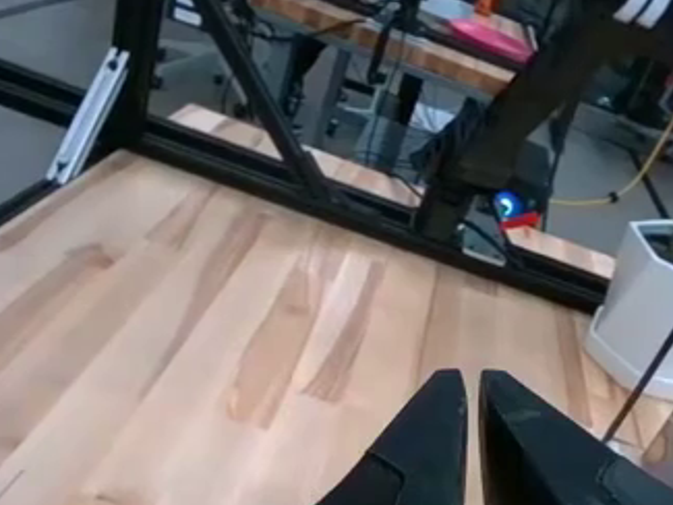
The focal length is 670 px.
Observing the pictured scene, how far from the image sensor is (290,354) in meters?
0.555

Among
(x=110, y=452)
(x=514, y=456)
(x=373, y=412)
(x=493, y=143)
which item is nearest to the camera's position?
(x=514, y=456)

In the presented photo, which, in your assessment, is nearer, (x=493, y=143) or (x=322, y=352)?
(x=322, y=352)

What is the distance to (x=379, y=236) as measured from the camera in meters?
0.766

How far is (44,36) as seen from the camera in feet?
11.643

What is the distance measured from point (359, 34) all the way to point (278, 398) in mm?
1400

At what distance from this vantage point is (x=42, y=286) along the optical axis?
1.803 ft

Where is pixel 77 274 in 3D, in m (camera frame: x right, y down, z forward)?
(-0.206, 0.019, 0.574)

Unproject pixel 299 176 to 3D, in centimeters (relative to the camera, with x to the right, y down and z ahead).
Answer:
(-3.9, -8.3, 76.9)

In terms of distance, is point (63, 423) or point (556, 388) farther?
point (556, 388)

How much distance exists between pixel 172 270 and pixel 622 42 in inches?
16.39

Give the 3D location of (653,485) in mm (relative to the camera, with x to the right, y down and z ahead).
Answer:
(32, 23, 63)

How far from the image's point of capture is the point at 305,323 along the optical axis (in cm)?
59.4

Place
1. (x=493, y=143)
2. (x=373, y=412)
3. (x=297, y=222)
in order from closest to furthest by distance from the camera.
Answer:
(x=373, y=412)
(x=493, y=143)
(x=297, y=222)

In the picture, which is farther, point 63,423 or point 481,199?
point 481,199

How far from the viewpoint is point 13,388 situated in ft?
1.495

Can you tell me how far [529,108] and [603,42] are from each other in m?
0.114

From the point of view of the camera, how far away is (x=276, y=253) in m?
0.685

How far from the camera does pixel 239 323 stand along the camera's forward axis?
1.871ft

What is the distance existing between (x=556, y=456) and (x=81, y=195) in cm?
66.9

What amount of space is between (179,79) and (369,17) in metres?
1.530

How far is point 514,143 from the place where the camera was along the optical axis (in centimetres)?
66.8

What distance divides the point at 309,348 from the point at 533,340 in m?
0.246
